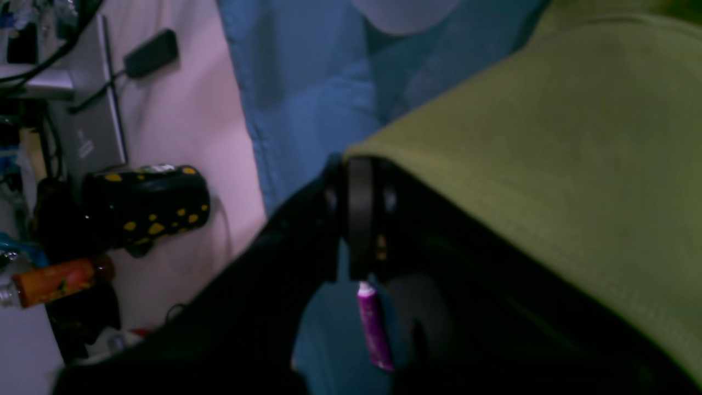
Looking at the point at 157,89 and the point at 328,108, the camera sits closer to the point at 328,108.
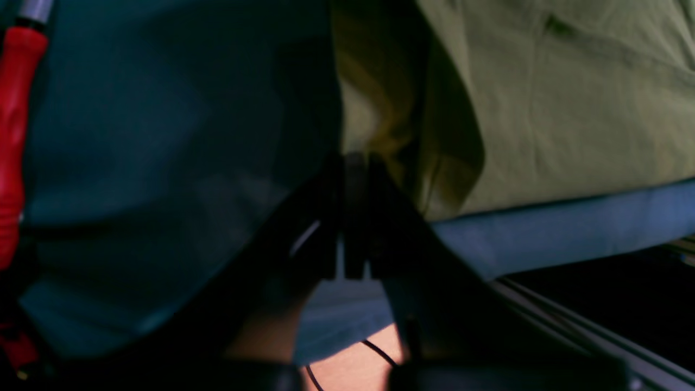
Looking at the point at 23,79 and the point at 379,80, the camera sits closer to the point at 23,79.
